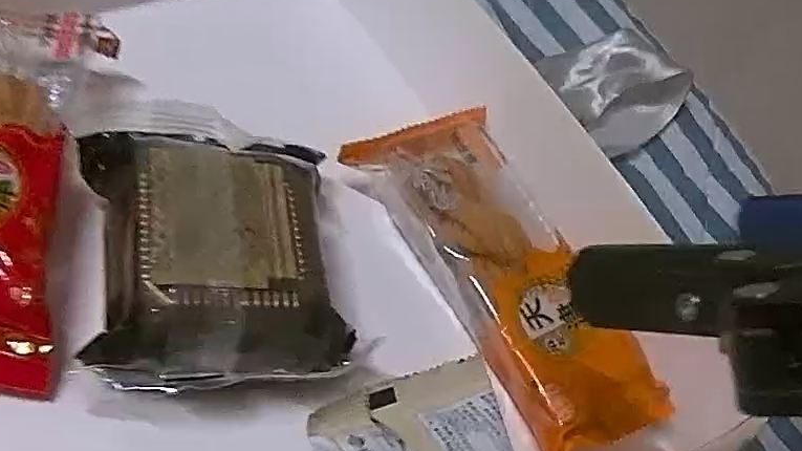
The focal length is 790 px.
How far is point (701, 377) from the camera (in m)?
0.266
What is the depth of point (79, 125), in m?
0.220
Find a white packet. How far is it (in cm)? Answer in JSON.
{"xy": [423, 448], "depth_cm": 21.7}
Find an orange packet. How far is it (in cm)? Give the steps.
Pixel: (585, 387)
Endpoints: (406, 128), (614, 440)
Span in pixels = √((614 - 406)² + (440 - 128)²) = 375 px
Physical span ≈ 12.8 cm
Depth = focal length × physical span / span in pixels = 790 × 12.8 / 375 = 27.0 cm
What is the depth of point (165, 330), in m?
0.193
